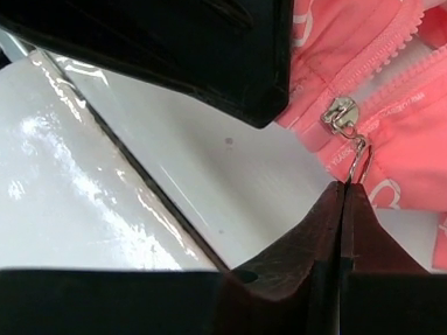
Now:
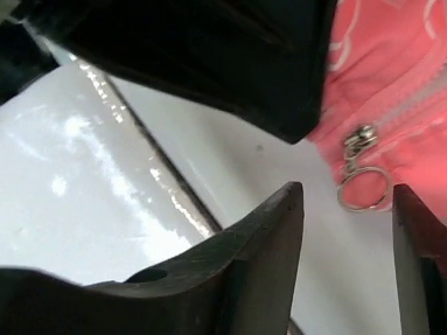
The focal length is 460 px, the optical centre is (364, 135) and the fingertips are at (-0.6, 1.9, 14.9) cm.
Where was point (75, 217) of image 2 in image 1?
[35, 221]
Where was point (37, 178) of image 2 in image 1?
out of view
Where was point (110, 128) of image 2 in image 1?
[68, 127]
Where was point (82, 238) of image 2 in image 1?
[45, 243]
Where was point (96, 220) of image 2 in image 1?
[58, 223]
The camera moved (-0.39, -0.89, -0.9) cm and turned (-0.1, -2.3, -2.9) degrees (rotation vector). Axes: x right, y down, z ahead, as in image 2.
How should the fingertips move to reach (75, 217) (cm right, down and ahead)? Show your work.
Same point in image 1: (35, 221)
Lens distortion: small
Corrected for the turn = (35, 221) rotated by (0.1, 2.3, 2.9) degrees = (58, 202)
Shift in x = 58 - 75 = -17 px
Pixels from centre = 58 - 364 = -306 px
Depth = (focal length · move right - pixels from centre · move ahead) / shift = (460 · (-0.39) - (-306) · (-0.9)) / (-17) = (-179.4 - 275.4) / (-17) = -454.8 / (-17) = 26.8 cm
Right of the camera ≈ -17.1 cm
Down from the camera ≈ 4.8 cm
Offset = (right, down, depth) - fingertips = (-17.1, 4.8, 26.8) - (-0.6, 1.9, 14.9) = (-16.5, 2.9, 11.9) cm
Between the fingers? no
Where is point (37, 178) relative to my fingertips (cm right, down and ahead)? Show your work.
Same point in image 1: out of view, so can't triangulate
Depth by eye ≈ 25.9 cm
Right of the camera ≈ -18.7 cm
Down from the camera ≈ 2.4 cm
Offset = (right, down, depth) - fingertips = (-18.7, 2.4, 25.9) - (-0.6, 1.9, 14.9) = (-18.1, 0.5, 11.0) cm
Between the fingers? no
